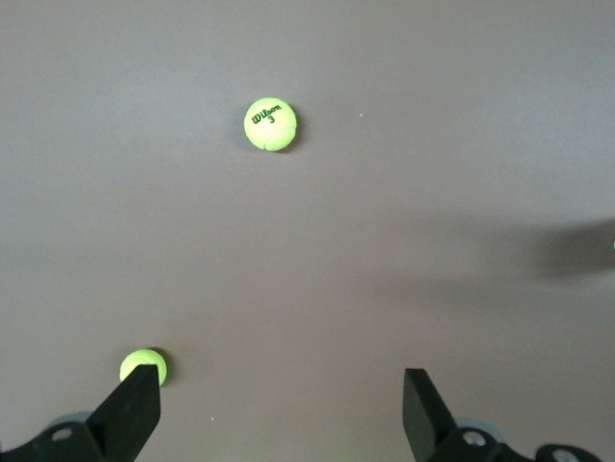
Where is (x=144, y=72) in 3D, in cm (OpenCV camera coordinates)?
(-23.1, -22.6, 58.8)

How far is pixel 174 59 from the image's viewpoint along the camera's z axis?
582 millimetres

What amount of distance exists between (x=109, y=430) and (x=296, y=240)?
1.629 ft

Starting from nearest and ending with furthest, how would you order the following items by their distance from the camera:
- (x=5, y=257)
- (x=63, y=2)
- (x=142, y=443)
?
(x=142, y=443)
(x=63, y=2)
(x=5, y=257)

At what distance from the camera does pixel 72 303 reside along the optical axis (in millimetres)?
653

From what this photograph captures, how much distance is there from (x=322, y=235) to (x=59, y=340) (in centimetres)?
46.1

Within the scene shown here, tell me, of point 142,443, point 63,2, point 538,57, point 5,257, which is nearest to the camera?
point 142,443

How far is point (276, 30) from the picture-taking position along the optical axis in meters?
0.56

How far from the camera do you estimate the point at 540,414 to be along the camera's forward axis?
62.1 centimetres

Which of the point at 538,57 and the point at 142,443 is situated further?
the point at 538,57

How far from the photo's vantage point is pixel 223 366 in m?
0.65

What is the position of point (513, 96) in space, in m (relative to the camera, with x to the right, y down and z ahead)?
(0.278, -0.181, 0.556)

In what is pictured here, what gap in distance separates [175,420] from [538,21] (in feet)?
2.60

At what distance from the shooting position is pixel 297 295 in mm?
622

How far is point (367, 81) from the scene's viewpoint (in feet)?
1.86

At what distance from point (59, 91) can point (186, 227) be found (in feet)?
0.88

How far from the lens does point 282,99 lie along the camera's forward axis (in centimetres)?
57.9

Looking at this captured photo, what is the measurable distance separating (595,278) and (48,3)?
2.845 ft

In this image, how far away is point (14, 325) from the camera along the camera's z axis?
0.67 m

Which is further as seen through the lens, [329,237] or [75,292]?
[75,292]

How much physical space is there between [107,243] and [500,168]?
0.59m

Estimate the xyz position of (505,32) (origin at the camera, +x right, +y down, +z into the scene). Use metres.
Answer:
(0.261, -0.262, 0.544)

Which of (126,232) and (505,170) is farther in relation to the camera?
(126,232)
